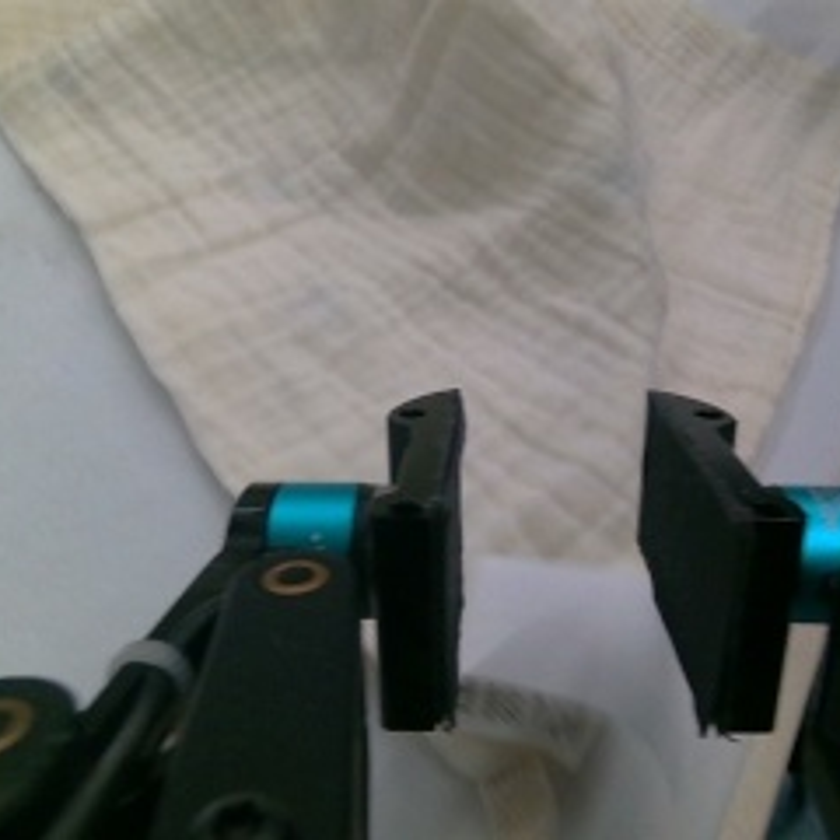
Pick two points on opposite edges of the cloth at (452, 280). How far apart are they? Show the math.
True size: about 19.7 cm
Opposite edges: (106, 280), (820, 280)
Size in the image = 820 - 106 = 714 px
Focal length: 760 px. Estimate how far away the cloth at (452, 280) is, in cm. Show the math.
Depth = focal length * true size / size in the image = 760 * 19.7 / 714 = 21.0 cm
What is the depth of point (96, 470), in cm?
15.6
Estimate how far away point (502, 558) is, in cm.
15.6
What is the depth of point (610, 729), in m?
0.139
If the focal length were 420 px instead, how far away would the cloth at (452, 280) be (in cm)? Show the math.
Depth = focal length * true size / size in the image = 420 * 19.7 / 714 = 11.6 cm
